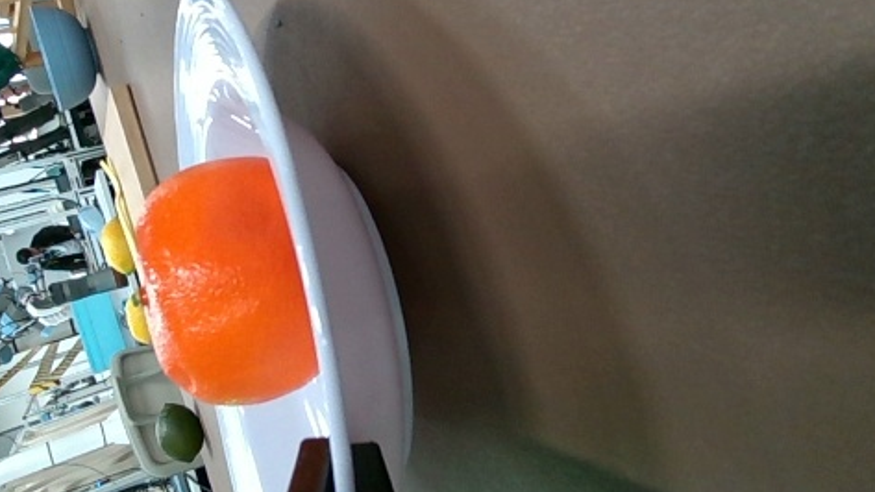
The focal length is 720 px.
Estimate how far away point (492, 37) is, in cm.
13.2
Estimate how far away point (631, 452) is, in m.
0.13
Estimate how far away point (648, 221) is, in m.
0.11
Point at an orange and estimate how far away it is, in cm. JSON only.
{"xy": [226, 296], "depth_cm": 17.8}
